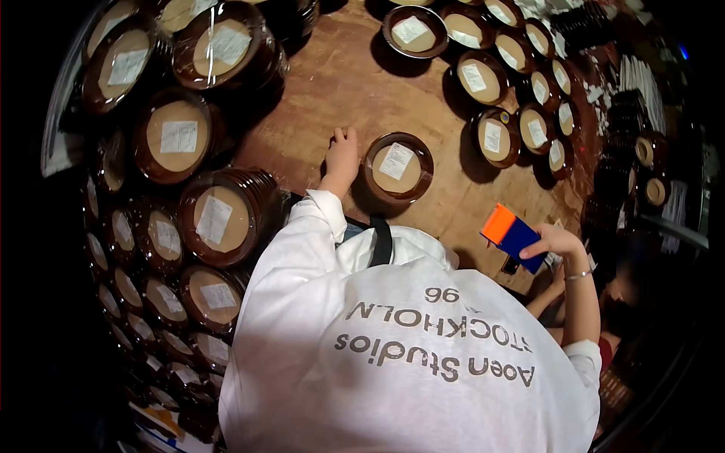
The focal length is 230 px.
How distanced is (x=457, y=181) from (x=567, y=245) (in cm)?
32.5

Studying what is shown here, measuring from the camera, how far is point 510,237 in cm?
32.8

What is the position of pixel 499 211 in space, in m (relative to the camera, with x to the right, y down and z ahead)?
(0.199, -0.027, 0.328)

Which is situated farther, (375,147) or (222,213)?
(375,147)

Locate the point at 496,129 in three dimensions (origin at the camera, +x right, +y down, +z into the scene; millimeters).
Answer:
(305, -247, 479)

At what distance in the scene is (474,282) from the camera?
12.62 inches

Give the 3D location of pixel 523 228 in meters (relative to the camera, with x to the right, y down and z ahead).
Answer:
(0.246, 0.001, 0.324)

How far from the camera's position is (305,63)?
40.7cm

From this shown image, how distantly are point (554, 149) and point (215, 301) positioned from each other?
3.178 feet

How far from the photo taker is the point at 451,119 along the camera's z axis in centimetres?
50.3

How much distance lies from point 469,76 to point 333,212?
1.462ft

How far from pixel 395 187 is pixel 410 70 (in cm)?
29.5

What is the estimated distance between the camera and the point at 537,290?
74.9cm

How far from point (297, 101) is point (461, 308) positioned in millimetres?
499

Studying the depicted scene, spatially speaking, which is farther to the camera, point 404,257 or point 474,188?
point 474,188

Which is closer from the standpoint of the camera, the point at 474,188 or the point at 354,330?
the point at 354,330

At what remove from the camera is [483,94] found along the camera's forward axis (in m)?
0.438

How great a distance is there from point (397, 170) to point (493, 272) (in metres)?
0.464

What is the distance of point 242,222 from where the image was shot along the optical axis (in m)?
0.319

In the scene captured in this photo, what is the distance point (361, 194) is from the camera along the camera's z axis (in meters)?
0.521

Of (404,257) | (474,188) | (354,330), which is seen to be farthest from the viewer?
(474,188)

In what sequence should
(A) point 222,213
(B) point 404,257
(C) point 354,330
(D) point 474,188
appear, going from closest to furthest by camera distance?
(C) point 354,330 → (A) point 222,213 → (B) point 404,257 → (D) point 474,188

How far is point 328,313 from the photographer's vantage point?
0.869ft
